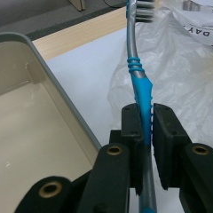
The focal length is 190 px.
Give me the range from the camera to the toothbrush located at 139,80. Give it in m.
0.089 meters

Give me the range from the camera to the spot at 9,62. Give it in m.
0.293 meters

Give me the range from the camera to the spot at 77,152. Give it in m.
0.258 meters

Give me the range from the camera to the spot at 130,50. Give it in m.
0.094 meters

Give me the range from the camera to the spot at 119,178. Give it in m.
0.055 meters

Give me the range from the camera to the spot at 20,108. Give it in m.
0.300 meters

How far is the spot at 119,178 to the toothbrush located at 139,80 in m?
0.048 meters

